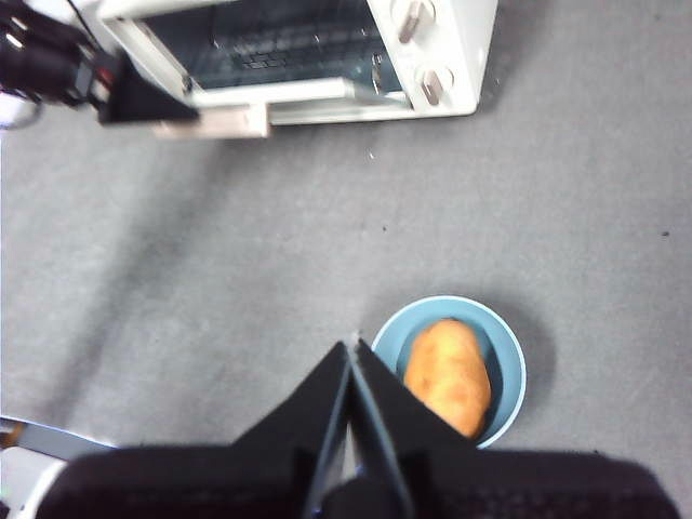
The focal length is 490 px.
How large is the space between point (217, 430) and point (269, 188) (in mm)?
278

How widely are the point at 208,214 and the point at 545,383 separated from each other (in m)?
0.428

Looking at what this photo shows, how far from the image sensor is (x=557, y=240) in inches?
17.12

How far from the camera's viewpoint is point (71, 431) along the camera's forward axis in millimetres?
542

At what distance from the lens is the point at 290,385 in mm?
471

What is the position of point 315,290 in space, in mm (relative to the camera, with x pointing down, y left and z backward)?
(34, 41, -506)

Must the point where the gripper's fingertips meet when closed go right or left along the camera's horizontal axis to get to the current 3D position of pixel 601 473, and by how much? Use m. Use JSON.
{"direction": "right", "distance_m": 0.028}

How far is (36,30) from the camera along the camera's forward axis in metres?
0.358

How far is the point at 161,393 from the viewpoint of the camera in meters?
0.521

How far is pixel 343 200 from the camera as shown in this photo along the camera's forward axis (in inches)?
21.30

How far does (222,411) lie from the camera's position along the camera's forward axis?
1.594 feet

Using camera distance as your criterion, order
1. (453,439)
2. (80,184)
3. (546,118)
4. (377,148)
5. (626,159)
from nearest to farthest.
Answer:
(453,439) < (626,159) < (546,118) < (377,148) < (80,184)

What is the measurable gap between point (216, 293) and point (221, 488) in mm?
518

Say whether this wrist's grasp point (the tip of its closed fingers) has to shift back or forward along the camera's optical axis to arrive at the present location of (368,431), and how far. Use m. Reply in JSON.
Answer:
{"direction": "back", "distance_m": 0.038}

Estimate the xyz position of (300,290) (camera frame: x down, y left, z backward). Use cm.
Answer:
(3.4, 5.8, -51.3)

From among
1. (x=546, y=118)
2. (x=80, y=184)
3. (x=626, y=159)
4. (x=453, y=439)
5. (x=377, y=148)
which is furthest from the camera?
(x=80, y=184)

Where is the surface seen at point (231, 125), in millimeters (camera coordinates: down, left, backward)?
(-131, 121, -483)

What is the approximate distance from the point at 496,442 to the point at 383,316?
14.7 cm

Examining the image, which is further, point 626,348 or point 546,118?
point 546,118

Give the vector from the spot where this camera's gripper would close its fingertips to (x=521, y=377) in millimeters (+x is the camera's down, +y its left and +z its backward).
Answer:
(59, -118, -211)

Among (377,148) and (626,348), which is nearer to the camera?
(626,348)

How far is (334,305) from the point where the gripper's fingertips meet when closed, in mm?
358

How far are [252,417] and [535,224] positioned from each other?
0.324m

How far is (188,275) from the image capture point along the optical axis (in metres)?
0.577

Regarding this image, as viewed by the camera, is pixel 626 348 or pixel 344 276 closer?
pixel 626 348

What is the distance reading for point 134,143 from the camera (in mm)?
724

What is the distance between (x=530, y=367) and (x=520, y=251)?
0.344 ft
